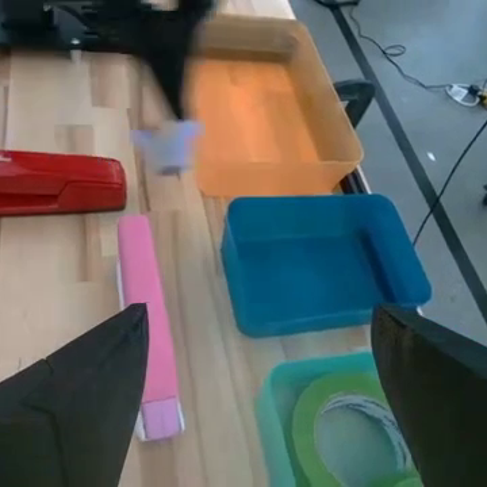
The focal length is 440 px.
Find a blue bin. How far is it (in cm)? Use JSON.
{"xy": [318, 256], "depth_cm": 48.4}
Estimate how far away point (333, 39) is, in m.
2.29
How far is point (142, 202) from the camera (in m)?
0.47
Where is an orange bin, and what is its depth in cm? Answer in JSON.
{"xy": [279, 148], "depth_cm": 56.2}
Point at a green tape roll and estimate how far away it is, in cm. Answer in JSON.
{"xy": [352, 391], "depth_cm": 39.1}
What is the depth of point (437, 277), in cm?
158.9
